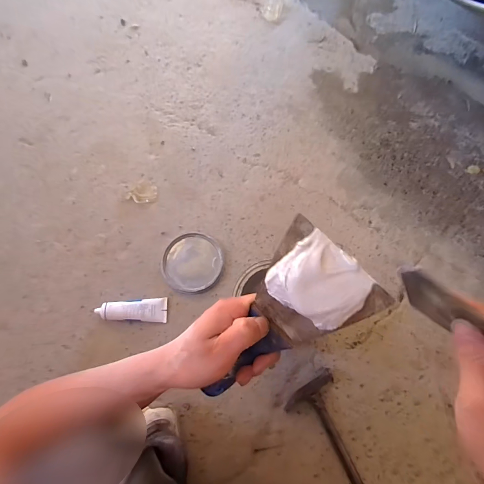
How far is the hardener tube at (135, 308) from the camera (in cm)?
65.5
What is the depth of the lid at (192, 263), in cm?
70.2
